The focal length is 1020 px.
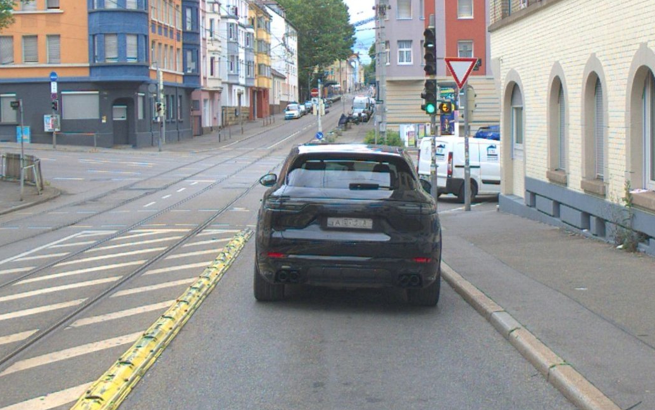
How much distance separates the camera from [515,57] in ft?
77.5

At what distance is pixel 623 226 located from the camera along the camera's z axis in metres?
15.1

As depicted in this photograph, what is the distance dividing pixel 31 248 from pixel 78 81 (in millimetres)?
51517

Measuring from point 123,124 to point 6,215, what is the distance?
1690 inches

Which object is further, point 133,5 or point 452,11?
point 452,11

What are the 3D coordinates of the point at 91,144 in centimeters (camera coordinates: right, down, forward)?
(-1534, -379, 6665)

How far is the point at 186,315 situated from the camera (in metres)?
9.75

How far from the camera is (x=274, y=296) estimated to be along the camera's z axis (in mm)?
10650

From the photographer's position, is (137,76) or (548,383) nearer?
(548,383)

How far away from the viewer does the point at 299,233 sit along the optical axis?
10.0m

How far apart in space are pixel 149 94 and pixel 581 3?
52.0 meters

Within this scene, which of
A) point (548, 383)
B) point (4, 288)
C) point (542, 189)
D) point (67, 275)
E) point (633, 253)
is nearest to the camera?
point (548, 383)

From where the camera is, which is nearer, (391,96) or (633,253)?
(633,253)

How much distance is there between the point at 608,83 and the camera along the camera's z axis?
16024 mm

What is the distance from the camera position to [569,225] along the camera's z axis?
61.6ft

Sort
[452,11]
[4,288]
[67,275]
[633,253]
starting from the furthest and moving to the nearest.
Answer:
[452,11]
[633,253]
[67,275]
[4,288]

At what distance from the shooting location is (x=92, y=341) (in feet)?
28.4

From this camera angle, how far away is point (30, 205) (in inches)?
1109

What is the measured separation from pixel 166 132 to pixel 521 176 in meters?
55.0

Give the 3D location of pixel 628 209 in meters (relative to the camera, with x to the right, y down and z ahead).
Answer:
(4.39, 0.06, 14.82)

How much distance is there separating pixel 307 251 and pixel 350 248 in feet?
1.44

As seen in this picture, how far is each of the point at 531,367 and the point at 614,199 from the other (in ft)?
27.8

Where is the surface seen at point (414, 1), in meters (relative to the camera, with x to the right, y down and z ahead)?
(6.63, -14.76, 77.15)
